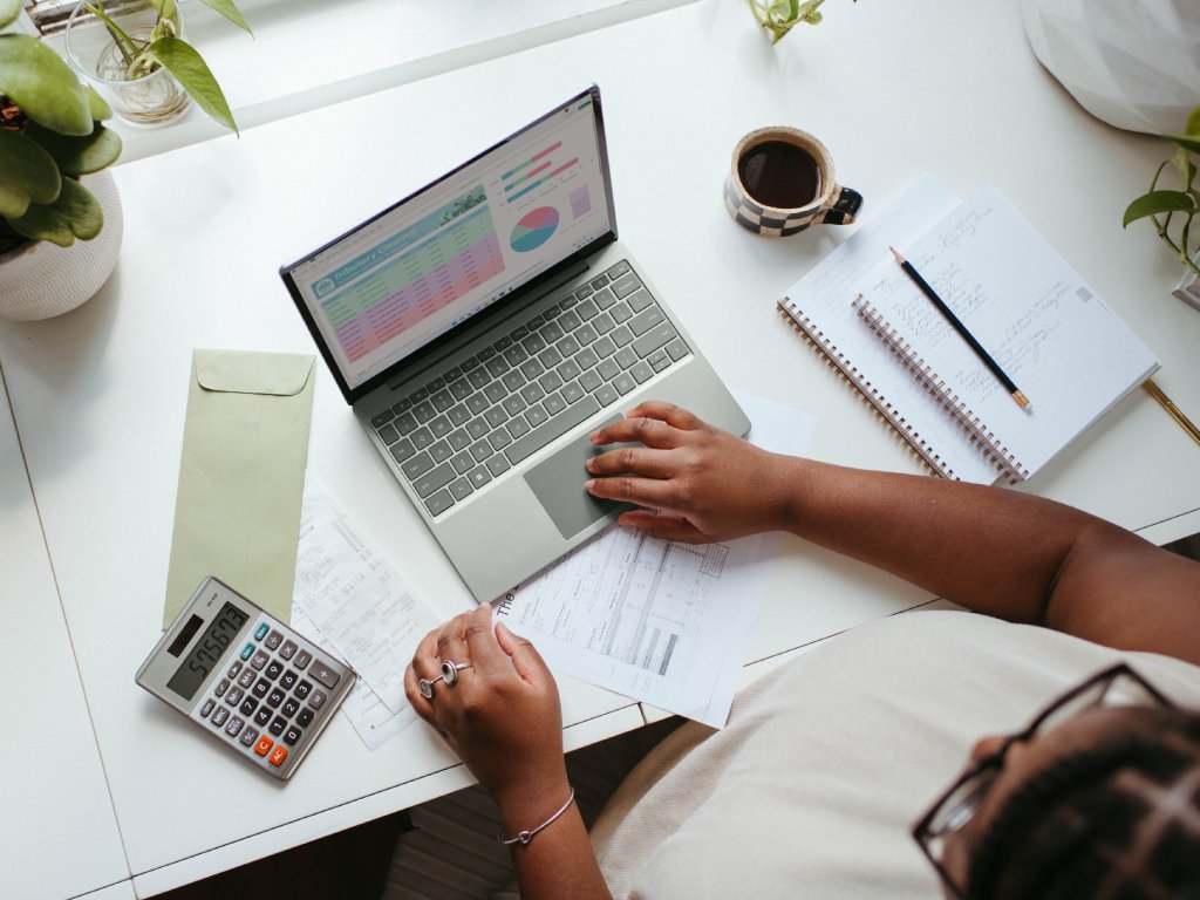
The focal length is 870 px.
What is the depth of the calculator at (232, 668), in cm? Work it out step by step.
Opposite edges: (169, 625), (324, 731)
Real span ≈ 16.5 cm
Apparent span = √((324 − 169)² + (731 − 625)²) = 188 px
Depth = focal length × real span / apparent span = 870 × 16.5 / 188 = 76.4 cm
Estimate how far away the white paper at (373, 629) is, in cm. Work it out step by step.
Opposite edges: (310, 478), (374, 748)
Real span ≈ 25.8 cm
Apparent span = √((374 − 310)² + (748 − 478)²) = 277 px
Depth = focal length × real span / apparent span = 870 × 25.8 / 277 = 81.0 cm
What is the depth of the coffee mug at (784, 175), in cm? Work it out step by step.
Opposite edges: (724, 198), (863, 198)
Real span ≈ 14.6 cm
Apparent span = 863 − 724 = 139 px
Depth = focal length × real span / apparent span = 870 × 14.6 / 139 = 91.4 cm
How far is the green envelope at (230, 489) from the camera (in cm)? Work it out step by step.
Opposite edges: (195, 350), (165, 628)
Real span ≈ 26.5 cm
Apparent span = √((195 − 165)² + (628 − 350)²) = 280 px
Depth = focal length × real span / apparent span = 870 × 26.5 / 280 = 82.3 cm
